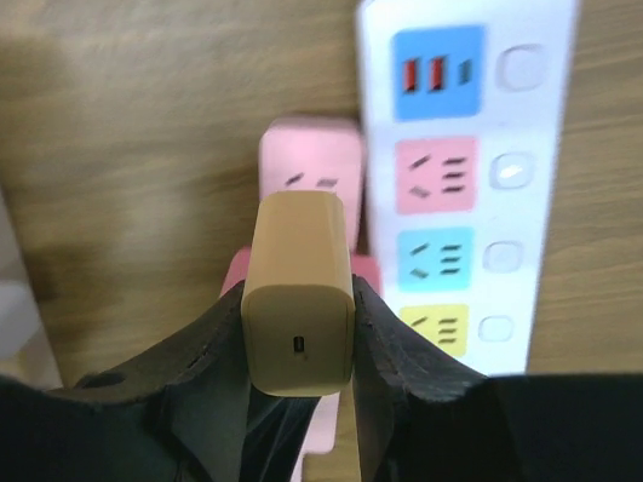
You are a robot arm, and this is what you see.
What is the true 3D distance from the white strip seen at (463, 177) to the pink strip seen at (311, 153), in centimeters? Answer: 6.4
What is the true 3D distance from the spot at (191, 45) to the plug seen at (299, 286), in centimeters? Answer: 14.6
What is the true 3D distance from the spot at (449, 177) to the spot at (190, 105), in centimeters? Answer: 12.1
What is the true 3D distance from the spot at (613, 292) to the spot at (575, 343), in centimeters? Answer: 3.8
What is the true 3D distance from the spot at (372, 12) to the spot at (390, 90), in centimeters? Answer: 2.9
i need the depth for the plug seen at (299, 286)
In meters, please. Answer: 0.109
